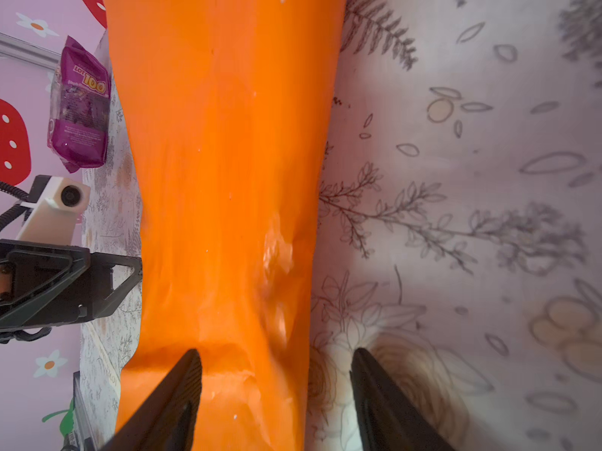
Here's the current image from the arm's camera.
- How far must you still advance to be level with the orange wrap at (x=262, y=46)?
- Approximately 0.063m
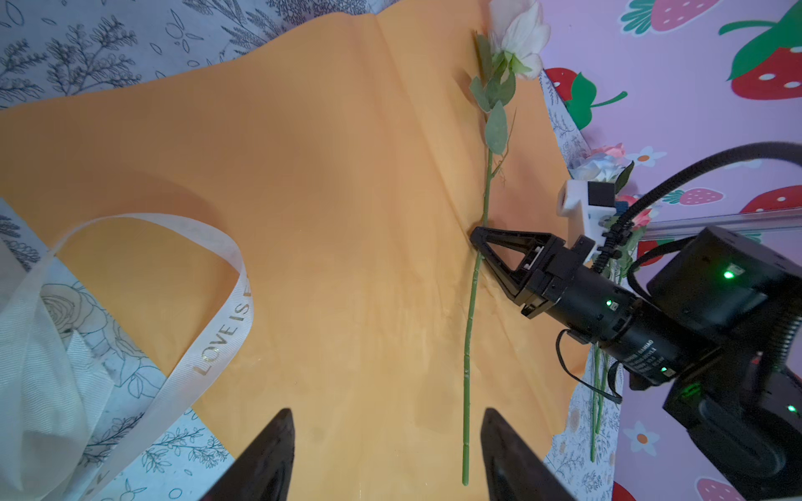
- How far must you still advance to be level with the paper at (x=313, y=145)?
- Approximately 0.174m
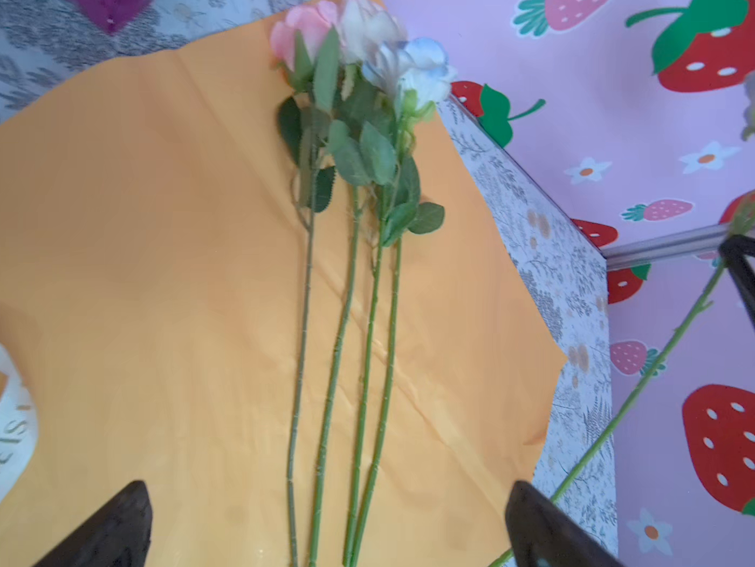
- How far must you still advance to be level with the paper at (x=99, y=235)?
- Approximately 0.157m
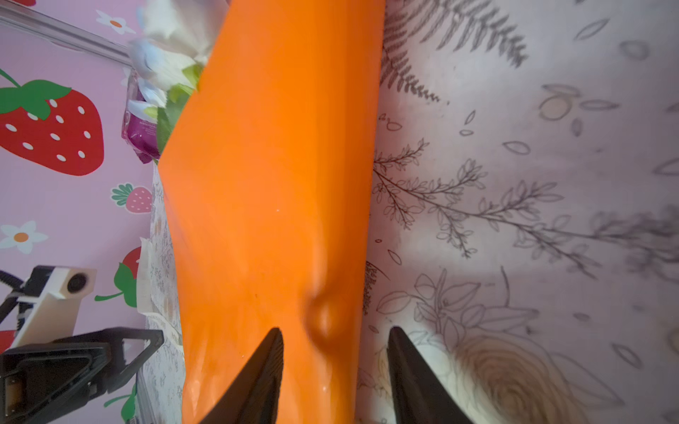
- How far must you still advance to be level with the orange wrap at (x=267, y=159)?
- Approximately 0.058m
